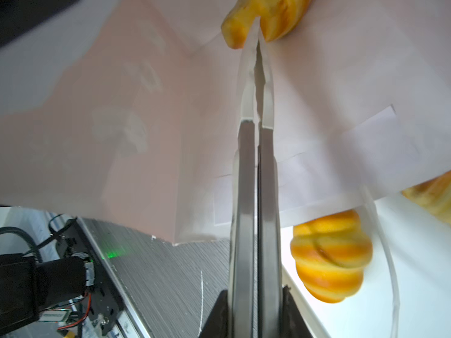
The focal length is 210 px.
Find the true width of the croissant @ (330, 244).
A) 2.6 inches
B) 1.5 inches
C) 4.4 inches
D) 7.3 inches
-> A) 2.6 inches
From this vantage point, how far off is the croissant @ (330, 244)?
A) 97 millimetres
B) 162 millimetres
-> B) 162 millimetres
